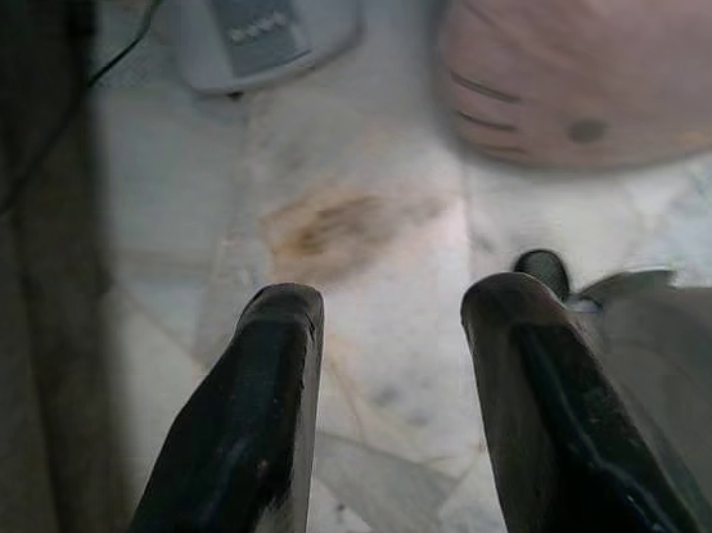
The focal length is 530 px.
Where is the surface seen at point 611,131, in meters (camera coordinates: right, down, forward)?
(0.236, -0.125, 0.483)

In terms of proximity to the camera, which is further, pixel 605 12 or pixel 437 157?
pixel 437 157

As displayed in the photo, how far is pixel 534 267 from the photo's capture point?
60.7cm

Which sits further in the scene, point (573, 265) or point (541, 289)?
point (573, 265)

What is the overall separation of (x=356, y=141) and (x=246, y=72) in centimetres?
15.8

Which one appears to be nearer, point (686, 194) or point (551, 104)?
point (551, 104)

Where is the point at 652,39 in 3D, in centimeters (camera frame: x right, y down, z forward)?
(21.3, -16.4, 37.5)

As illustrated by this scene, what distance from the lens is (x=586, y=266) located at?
2.012 ft

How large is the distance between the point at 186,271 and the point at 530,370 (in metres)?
0.668

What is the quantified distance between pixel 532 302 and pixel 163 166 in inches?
27.18

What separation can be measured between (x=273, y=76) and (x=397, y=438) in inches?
18.64

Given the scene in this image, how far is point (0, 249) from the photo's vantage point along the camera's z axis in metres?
0.439

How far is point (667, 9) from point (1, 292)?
1.809 ft

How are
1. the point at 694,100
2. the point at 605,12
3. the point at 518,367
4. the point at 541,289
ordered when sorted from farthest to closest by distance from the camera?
1. the point at 694,100
2. the point at 605,12
3. the point at 541,289
4. the point at 518,367

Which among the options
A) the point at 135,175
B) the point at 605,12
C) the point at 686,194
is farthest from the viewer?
the point at 135,175

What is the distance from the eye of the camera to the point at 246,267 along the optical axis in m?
0.671

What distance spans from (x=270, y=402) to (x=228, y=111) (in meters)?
0.657

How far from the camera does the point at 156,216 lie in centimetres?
70.0

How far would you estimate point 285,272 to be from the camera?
661 millimetres

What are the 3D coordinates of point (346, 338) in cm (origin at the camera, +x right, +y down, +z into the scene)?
(-1.2, 9.0, 65.4)

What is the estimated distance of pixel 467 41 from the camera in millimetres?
445

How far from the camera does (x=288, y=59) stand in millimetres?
626

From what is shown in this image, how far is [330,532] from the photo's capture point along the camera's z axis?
66.9 cm
